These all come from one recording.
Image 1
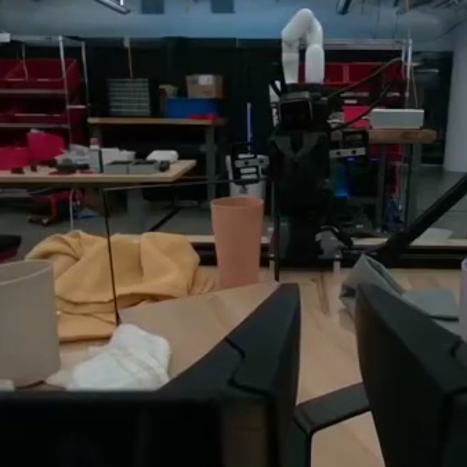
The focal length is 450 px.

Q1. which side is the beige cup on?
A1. left

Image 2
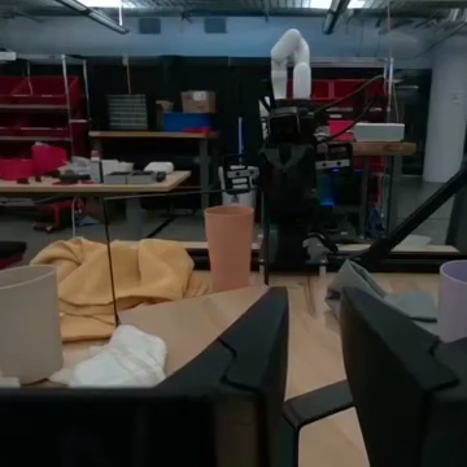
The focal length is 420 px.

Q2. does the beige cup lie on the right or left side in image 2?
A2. left

